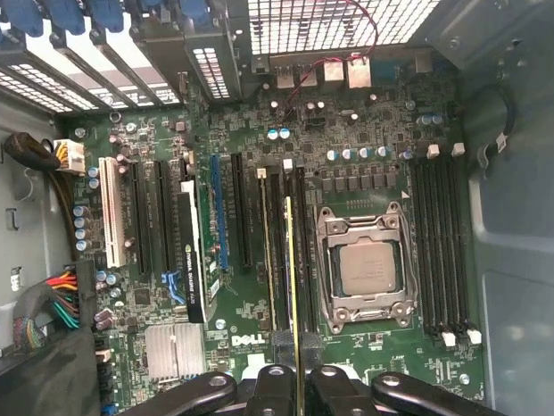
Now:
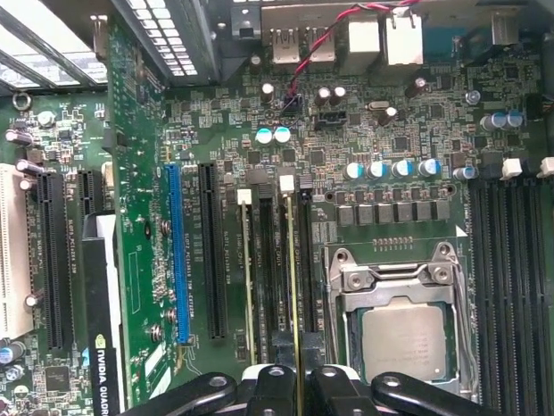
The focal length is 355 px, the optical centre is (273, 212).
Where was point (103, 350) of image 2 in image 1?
[189, 252]
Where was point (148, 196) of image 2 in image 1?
[206, 172]
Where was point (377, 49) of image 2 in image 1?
[342, 78]
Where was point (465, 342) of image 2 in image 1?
[408, 267]
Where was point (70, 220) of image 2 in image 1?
[148, 193]
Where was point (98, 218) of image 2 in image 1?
[182, 183]
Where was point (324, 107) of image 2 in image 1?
[311, 115]
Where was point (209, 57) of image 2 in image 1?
[237, 86]
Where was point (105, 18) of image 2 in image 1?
[186, 72]
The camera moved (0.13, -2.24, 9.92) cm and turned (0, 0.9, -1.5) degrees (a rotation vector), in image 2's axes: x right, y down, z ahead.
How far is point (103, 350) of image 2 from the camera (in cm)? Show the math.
Match in image 1: (189, 252)
Lens distortion: small
Corrected for the turn = (189, 252) rotated by (0, -0.9, 1.5) degrees = (182, 250)
Shift in y = 250 − 350 = -100 px
Pixels from centre = 250 − 212 = 38 px
Depth = (focal length × move down − pixels from centre × move ahead) / shift = (355 × (-2.24) − 38 × 9.92) / (-100) = (-795.2 − 376.96) / (-100) = -1172.16 / (-100) = 11.7 cm
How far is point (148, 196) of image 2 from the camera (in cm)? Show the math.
Match in image 1: (206, 172)
Lens distortion: small
Corrected for the turn = (206, 172) rotated by (0, -0.9, 1.5) degrees = (201, 170)
Shift in x = 201 − 148 = 53 px
Pixels from centre = 201 − 273 = -72 px
Depth = (focal length × move right − pixels from centre × move ahead) / shift = (355 × 0.13 − (-72) × 9.92) / 53 = (46.15 − (-714.24)) / 53 = 760.39 / 53 = 14.3 cm
